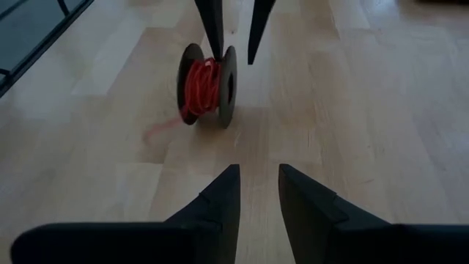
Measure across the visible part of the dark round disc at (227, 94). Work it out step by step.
Actual size ~ 6.8 cm
Endpoints: (226, 127), (229, 47)
Size in pixels = sqrt((229 - 226)**2 + (127 - 47)**2) = 80 px
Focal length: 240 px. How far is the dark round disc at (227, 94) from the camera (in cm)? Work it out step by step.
Distance = focal length * actual size / size in pixels = 240 * 6.8 / 80 = 20.4 cm
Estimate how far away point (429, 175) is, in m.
0.18
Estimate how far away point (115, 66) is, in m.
0.28
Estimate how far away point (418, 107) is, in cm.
22.2
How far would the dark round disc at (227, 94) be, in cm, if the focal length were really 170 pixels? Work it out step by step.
Distance = focal length * actual size / size in pixels = 170 * 6.8 / 80 = 14.4 cm
